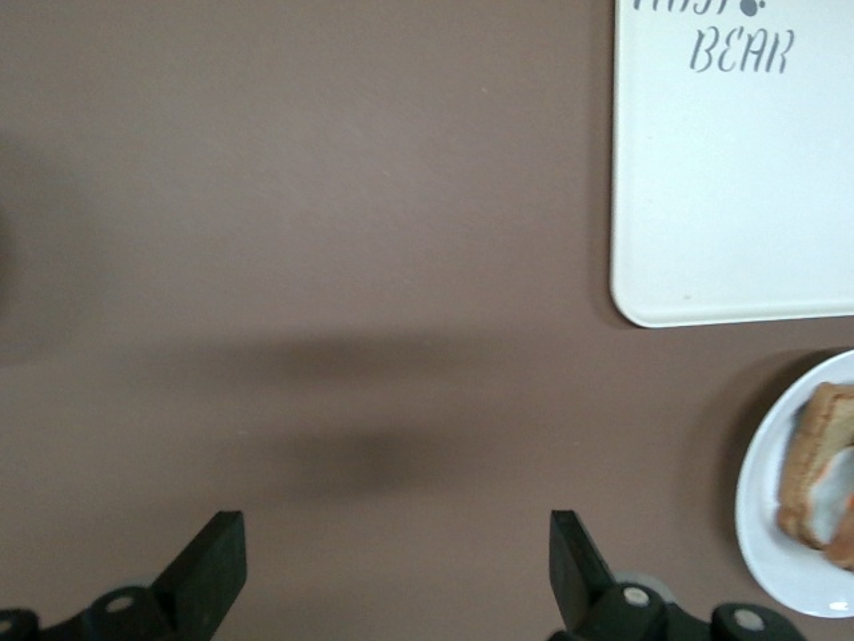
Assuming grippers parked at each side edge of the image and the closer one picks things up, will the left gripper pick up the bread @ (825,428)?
No.
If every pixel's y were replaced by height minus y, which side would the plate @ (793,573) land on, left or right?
Right.
